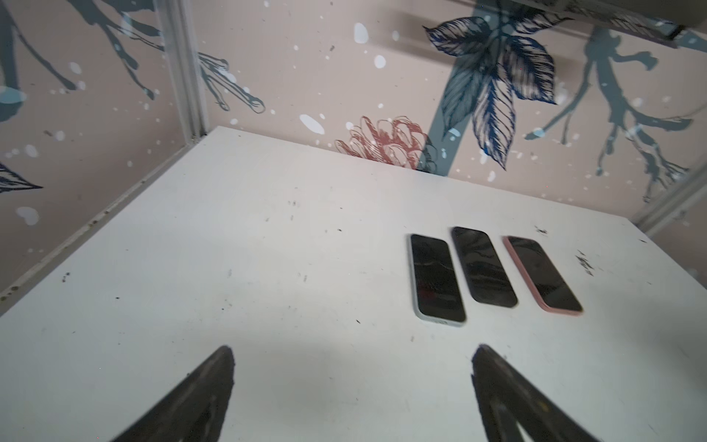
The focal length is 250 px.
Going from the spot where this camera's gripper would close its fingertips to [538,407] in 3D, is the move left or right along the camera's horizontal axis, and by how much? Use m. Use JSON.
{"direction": "right", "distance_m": 0.049}

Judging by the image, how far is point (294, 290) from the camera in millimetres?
330

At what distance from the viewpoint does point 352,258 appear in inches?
15.33

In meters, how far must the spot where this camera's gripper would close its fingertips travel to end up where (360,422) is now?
0.202

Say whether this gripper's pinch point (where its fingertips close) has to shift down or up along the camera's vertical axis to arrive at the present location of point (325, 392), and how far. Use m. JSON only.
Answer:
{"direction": "down", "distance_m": 0.118}

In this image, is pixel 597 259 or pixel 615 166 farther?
pixel 615 166

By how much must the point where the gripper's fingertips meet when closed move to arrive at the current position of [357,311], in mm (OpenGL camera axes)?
(8, -67, -232)

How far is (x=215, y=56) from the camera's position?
1.718ft

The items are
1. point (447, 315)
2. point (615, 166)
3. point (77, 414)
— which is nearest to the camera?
point (77, 414)

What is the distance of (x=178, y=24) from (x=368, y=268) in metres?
0.548

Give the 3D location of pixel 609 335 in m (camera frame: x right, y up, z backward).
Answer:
(0.397, -0.172, -0.382)

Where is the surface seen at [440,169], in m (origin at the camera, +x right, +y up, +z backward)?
(0.232, 0.112, -0.650)

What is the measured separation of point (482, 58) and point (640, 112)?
38.0 cm

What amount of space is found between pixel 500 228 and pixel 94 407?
2.089 ft

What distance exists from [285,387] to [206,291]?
146 millimetres

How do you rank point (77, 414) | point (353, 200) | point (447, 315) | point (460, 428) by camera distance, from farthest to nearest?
point (353, 200), point (447, 315), point (460, 428), point (77, 414)

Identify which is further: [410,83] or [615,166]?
[615,166]

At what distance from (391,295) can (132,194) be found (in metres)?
0.492

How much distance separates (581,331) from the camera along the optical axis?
37.7 cm

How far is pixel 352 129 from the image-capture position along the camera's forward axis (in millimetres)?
601

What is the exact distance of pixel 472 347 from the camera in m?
0.323

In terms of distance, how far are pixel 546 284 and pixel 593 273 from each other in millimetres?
157

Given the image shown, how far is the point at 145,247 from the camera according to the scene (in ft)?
1.081

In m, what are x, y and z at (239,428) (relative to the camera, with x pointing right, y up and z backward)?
(-0.100, -0.178, -0.221)

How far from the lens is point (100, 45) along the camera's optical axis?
0.365m

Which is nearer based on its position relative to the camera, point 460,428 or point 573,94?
point 460,428

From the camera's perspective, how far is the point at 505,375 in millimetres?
76
